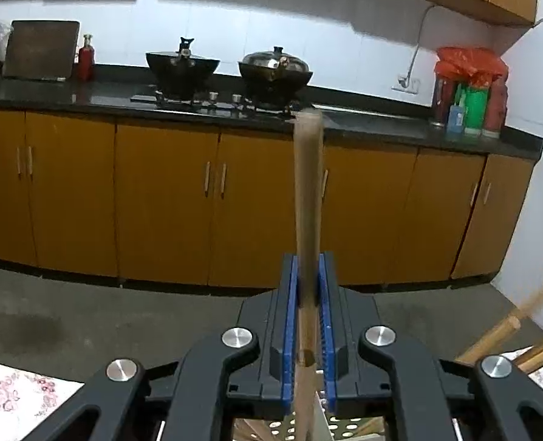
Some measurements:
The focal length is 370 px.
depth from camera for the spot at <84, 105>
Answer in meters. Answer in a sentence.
The spot at <84, 105> appears at a camera distance of 1.173 m.

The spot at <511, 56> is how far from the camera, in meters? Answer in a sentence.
The distance from the camera to the spot at <511, 56> is 1.694 m.

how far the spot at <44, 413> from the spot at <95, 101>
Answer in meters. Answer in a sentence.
The estimated distance from the spot at <95, 101> to the spot at <44, 413> is 1.194 m.

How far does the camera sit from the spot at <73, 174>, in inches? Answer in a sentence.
Measured from the camera, the spot at <73, 174> is 49.8 in away.

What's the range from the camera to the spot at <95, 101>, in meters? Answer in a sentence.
Measured from the camera, the spot at <95, 101> is 1.232 m away.

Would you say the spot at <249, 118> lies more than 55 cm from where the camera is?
Yep

